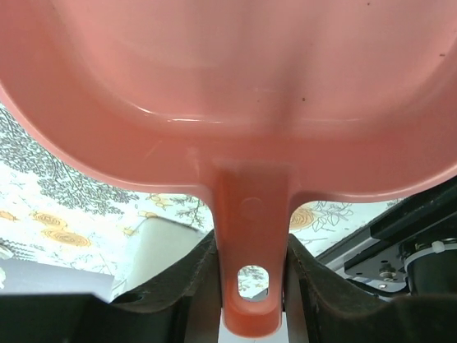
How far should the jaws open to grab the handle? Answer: 2.4 centimeters
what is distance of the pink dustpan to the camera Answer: 12.1 centimeters
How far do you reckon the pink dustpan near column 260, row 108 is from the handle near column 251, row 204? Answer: 3.8 centimeters
